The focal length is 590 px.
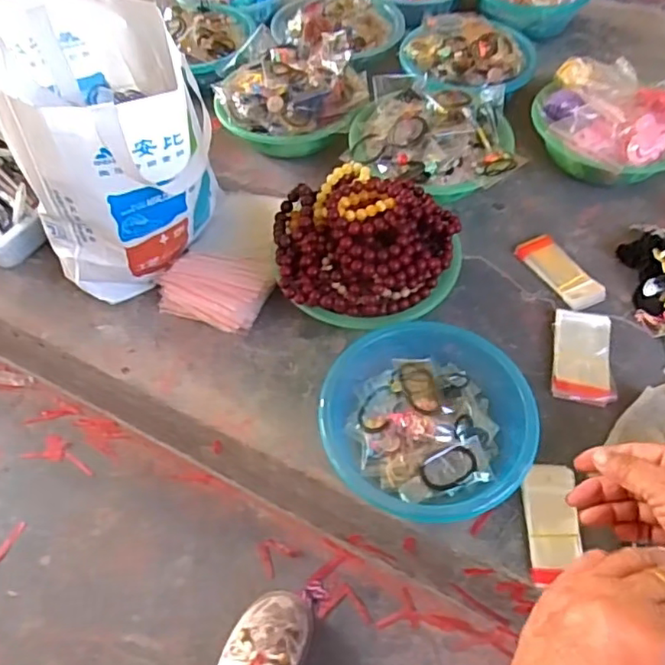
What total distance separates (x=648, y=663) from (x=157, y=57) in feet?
2.474

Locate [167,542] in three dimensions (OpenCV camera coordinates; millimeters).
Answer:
(-225, 287, 810)

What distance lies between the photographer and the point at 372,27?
1.087 m

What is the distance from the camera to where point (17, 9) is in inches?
26.35

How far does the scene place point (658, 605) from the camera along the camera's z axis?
9.76 inches

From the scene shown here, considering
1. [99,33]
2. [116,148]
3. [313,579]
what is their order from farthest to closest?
[313,579] → [99,33] → [116,148]

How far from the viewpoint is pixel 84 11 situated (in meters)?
0.683

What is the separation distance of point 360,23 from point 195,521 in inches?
35.60

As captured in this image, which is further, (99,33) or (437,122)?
(437,122)

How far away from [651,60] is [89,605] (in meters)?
1.338

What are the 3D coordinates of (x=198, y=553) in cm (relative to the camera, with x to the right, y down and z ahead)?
(-18.2, 29.9, 80.3)

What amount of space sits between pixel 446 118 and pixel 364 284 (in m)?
0.329

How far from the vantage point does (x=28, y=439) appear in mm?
907

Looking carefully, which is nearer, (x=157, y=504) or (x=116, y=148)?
(x=116, y=148)

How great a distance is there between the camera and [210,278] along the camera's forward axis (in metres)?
0.761

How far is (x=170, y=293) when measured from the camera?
78.9cm

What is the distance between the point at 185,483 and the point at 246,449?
20.4cm

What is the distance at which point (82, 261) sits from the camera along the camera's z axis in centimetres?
77.7

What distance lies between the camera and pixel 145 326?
79.9 cm

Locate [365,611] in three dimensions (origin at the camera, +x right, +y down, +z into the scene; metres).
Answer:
(0.043, 0.361, 0.767)

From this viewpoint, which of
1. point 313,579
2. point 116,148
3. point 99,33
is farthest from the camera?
point 313,579

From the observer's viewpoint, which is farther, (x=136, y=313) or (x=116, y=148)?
(x=136, y=313)

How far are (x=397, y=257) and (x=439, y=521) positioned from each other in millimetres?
294
